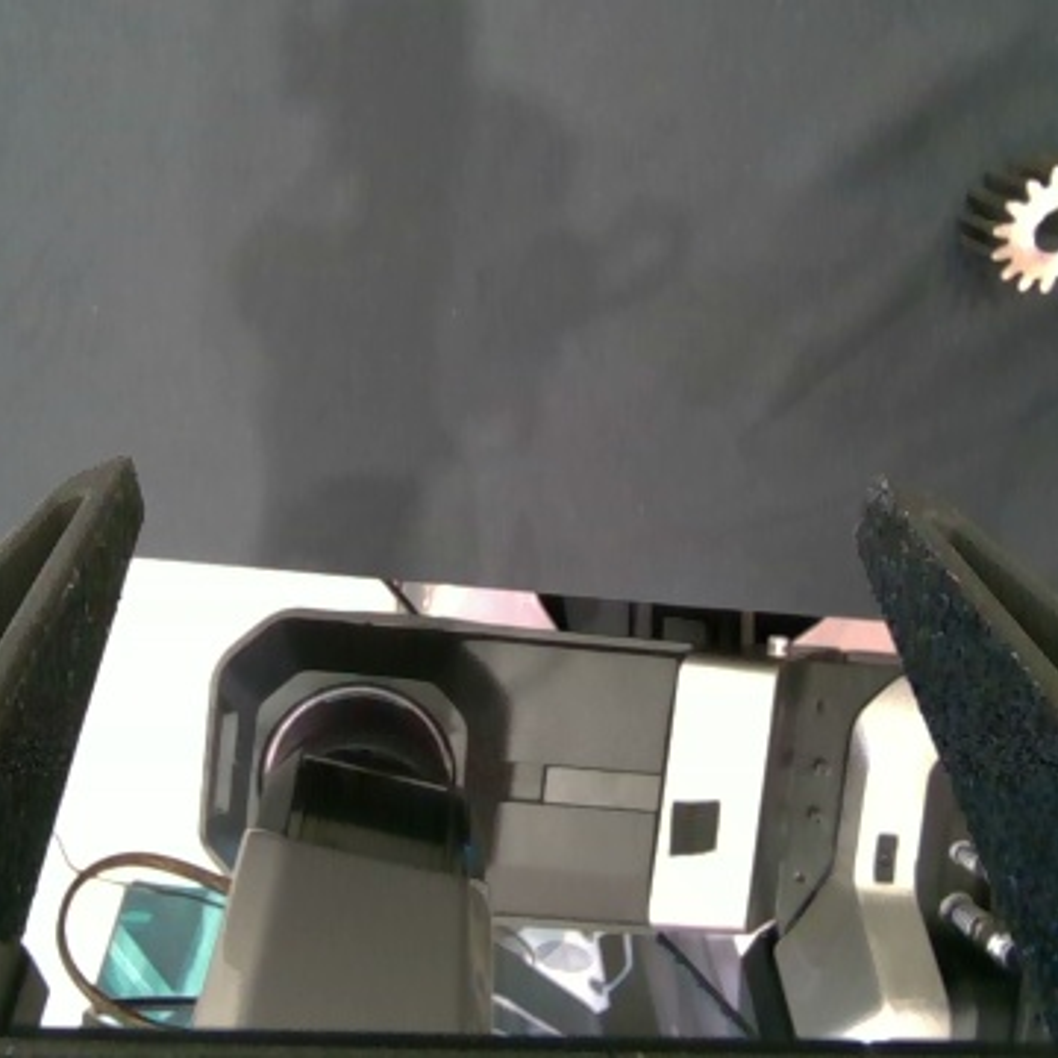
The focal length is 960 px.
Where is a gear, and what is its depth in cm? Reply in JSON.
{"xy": [1044, 216], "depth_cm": 31.4}
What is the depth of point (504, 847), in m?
0.48
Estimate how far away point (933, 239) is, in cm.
34.1
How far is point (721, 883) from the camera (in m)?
0.48
